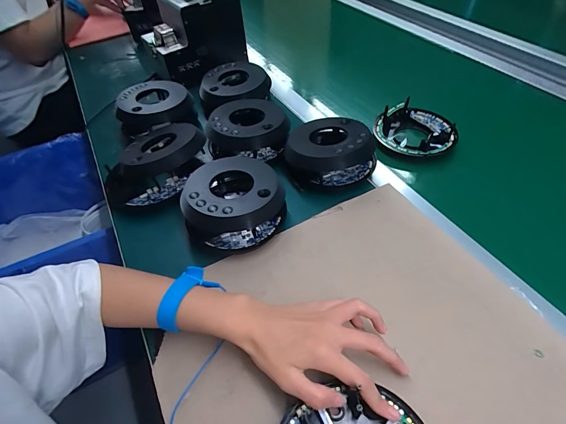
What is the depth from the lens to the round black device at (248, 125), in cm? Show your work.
Edges: (205, 129), (290, 129)
Physical size across the view ≈ 13.5 cm
Size in the image = 290 − 205 = 85 px
Focal length ≈ 330 px
Distance = focal length × physical size / size in the image = 330 × 13.5 / 85 = 52.4 cm
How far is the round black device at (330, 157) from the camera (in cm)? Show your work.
Edges: (283, 152), (375, 152)
Physical size across the view ≈ 13.8 cm
Size in the image = 375 − 283 = 92 px
Distance = focal length × physical size / size in the image = 330 × 13.8 / 92 = 49.5 cm
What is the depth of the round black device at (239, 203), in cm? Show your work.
Edges: (179, 203), (286, 203)
Physical size across the view ≈ 13.7 cm
Size in the image = 286 − 179 = 107 px
Distance = focal length × physical size / size in the image = 330 × 13.7 / 107 = 42.3 cm
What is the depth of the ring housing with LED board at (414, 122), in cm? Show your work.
Edges: (385, 107), (454, 146)
Physical size across the view ≈ 13.1 cm
Size in the image = √((454 − 385)² + (146 − 107)²) = 79 px
Distance = focal length × physical size / size in the image = 330 × 13.1 / 79 = 54.7 cm
